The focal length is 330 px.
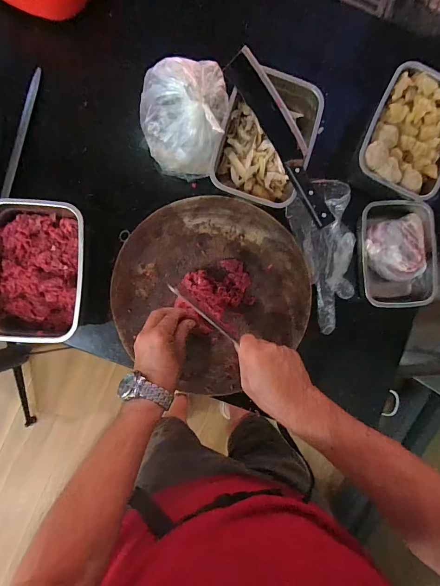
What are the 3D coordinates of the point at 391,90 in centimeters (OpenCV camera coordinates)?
(27.7, -32.9, 54.0)

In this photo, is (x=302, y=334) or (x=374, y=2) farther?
(x=374, y=2)

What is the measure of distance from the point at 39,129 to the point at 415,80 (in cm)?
63.8

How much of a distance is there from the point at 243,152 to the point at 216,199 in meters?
0.094

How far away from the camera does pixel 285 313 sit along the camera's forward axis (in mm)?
579

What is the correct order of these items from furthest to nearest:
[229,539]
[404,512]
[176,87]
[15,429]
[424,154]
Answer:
[15,429] → [424,154] → [176,87] → [404,512] → [229,539]

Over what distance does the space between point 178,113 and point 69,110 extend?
8.49 inches

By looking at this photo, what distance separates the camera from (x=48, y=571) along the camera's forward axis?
30.3 centimetres

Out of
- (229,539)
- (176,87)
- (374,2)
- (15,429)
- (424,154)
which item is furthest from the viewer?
(374,2)

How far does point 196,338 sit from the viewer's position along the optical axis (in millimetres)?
560

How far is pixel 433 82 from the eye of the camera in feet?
1.785

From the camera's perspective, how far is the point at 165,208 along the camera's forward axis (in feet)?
1.832

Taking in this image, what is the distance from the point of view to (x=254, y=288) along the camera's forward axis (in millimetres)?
575

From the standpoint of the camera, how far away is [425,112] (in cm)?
54.2

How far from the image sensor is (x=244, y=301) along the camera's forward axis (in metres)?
0.572

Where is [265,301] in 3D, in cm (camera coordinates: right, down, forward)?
(7.9, 1.4, 57.8)

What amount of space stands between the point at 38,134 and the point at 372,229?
1.969 feet

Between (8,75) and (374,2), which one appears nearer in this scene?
(8,75)

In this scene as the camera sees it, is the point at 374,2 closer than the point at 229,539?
No

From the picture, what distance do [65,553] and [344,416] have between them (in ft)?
1.052

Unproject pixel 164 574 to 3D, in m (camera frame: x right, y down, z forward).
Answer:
(-0.046, 0.232, 0.274)

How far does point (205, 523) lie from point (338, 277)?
0.449 m

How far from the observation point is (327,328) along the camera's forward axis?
611mm
